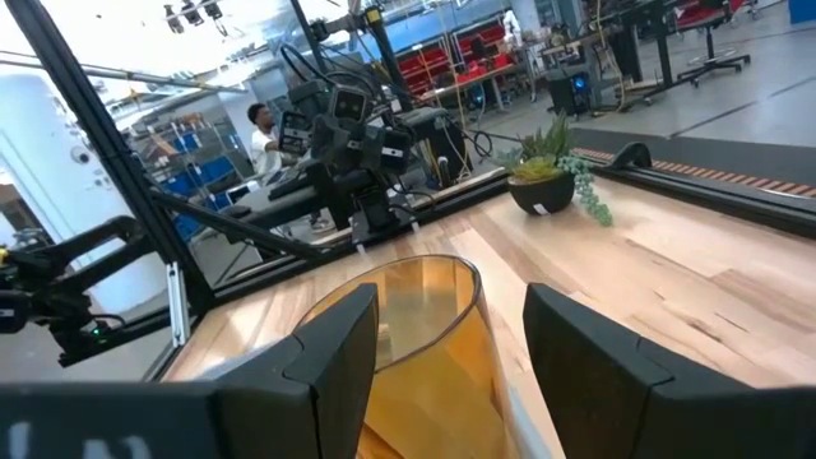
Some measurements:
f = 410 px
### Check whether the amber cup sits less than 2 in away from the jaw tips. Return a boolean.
True

